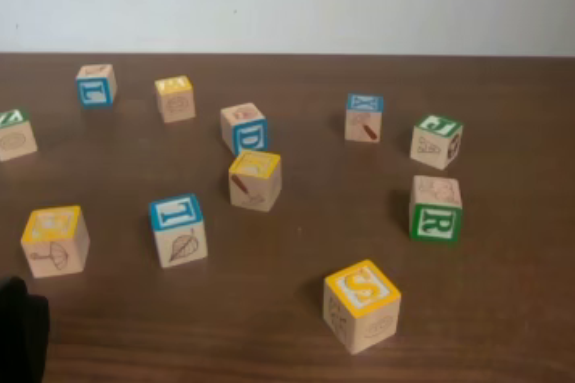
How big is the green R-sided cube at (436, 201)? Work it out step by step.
Actual span ≈ 4.1 cm
Endpoints: (434, 241), (438, 178)
Apparent span = √((438 - 434)² + (241 - 178)²) = 63 px
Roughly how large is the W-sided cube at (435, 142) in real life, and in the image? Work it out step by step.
Actual span ≈ 3.9 cm
Endpoints: (430, 164), (442, 117)
Apparent span = √((442 - 430)² + (164 - 117)²) = 49 px
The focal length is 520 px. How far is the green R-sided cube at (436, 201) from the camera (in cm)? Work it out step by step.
Depth = focal length × actual span / apparent span = 520 × 4.1 / 63 = 33.8 cm
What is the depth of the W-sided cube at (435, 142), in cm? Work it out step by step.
Depth = focal length × actual span / apparent span = 520 × 3.9 / 49 = 41.4 cm
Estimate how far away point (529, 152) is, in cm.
43.8
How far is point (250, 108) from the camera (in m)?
0.439
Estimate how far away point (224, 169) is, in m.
0.418
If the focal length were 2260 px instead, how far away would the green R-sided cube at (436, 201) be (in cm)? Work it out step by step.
Depth = focal length × actual span / apparent span = 2260 × 4.1 / 63 = 147.1 cm
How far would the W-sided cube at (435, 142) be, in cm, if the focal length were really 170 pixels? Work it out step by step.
Depth = focal length × actual span / apparent span = 170 × 3.9 / 49 = 13.5 cm
